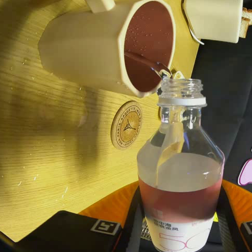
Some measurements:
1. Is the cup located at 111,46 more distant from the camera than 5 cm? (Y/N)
Y
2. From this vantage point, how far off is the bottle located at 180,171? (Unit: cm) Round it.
approx. 9 cm
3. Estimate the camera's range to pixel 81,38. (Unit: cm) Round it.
approx. 9 cm
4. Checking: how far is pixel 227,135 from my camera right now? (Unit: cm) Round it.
approx. 57 cm
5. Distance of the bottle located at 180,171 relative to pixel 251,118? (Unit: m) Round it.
approx. 0.61 m
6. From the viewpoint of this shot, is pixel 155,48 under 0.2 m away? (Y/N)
Y
